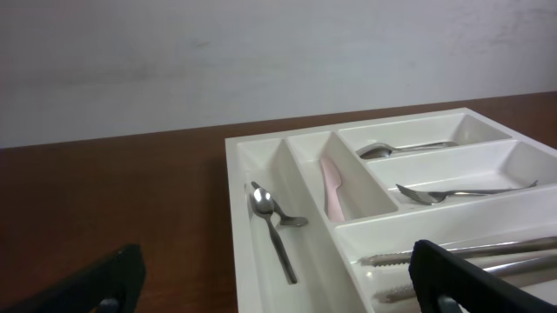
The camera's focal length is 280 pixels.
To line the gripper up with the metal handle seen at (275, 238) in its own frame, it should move 0.004 m left and 0.157 m down.
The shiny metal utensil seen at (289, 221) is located 0.255 m from the end effector's fingertips.
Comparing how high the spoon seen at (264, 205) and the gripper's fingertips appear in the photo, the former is higher.
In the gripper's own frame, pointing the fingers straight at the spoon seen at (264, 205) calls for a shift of 0.019 m left and 0.145 m down.
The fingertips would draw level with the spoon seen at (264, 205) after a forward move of 0.229 m.
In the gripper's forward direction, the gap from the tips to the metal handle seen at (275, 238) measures 0.182 m.
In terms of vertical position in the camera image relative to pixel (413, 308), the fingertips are further up.
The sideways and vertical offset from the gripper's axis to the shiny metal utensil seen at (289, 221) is 0.013 m right and 0.151 m down.
